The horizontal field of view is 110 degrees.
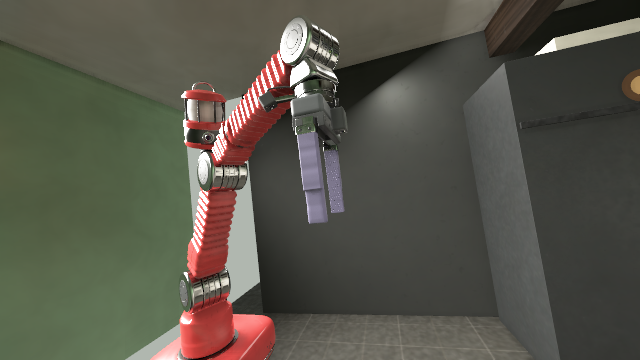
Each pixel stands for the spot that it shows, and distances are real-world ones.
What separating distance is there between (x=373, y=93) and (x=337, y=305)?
7.498 feet

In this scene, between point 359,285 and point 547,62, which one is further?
point 359,285

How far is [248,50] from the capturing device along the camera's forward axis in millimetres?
2038

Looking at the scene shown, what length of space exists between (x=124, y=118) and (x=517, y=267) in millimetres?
3710

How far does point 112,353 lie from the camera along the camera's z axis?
78.33 inches

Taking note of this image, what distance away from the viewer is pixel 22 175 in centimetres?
162.9

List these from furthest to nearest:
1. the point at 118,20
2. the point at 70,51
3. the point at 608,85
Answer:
the point at 70,51 → the point at 118,20 → the point at 608,85

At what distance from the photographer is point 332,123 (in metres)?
0.355

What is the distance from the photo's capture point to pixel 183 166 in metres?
2.983

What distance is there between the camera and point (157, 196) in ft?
8.473

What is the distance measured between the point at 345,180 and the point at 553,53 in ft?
5.693

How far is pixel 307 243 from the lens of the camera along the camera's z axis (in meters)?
2.530

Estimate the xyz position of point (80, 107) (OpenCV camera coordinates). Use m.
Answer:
(-2.121, -0.642, 2.008)

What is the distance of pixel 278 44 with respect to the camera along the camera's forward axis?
2.007 m

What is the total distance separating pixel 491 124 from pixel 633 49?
2.292ft

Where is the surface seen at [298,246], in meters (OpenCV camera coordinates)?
(-0.242, 0.750, 2.556)

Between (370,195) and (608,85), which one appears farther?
(370,195)

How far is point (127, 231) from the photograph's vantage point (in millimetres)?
2236

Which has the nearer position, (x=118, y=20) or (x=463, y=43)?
(x=118, y=20)

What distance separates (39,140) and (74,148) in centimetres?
20.6

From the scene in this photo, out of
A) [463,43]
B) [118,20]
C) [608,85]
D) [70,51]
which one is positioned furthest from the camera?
[463,43]

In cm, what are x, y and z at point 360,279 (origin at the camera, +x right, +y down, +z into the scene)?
(42.2, 103.7, 236.3)

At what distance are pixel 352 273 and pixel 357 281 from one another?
3.66 inches
